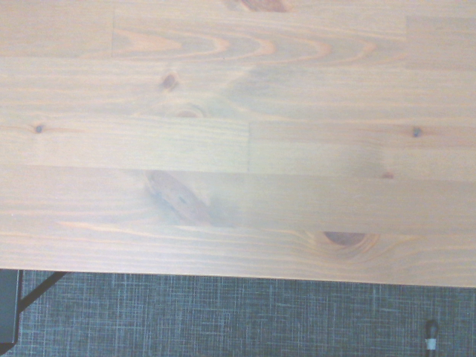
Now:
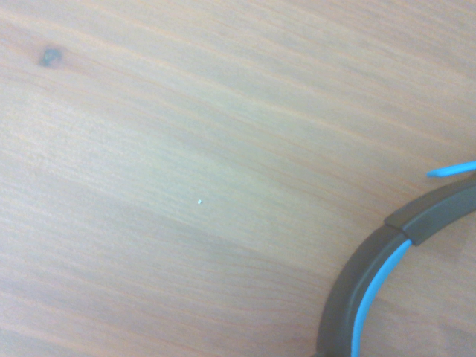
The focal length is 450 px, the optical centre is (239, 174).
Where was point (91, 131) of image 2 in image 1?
[435, 156]
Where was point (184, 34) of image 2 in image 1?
[460, 97]
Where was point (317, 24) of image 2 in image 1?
out of view
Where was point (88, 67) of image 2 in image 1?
[423, 127]
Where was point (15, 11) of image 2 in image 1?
[383, 114]
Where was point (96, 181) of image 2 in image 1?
[447, 177]
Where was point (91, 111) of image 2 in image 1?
[432, 147]
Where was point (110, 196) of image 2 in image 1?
[455, 182]
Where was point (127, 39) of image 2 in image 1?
[436, 109]
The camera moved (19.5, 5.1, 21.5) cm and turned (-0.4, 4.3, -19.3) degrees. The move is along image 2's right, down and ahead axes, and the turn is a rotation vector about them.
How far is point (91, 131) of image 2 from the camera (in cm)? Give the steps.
Same point in image 1: (435, 156)
Lens distortion: small
With the camera's turn undone = (435, 156) rotated by (0.4, -4.3, 19.3) degrees = (392, 212)
Disparity in x = 392 - 91 = 301 px
Pixels from centre = 392 - 239 = 153 px
Depth = (focal length * move right - pixels from centre * move ahead) / disparity = (450 * 19.5 - 153 * 21.5) / 301 = (8775 - 3289.5) / 301 = 5485.5 / 301 = 18.2 cm
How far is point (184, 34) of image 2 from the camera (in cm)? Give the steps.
Same point in image 1: (460, 97)
Lens distortion: small
With the camera's turn undone = (460, 97) rotated by (0.4, -4.3, 19.3) degrees = (433, 166)
Disparity in x = 433 - 184 = 249 px
Pixels from centre = 433 - 239 = 194 px
Depth = (focal length * move right - pixels from centre * move ahead) / disparity = (450 * 19.5 - 194 * 21.5) / 249 = (8775 - 4171) / 249 = 4604 / 249 = 18.5 cm
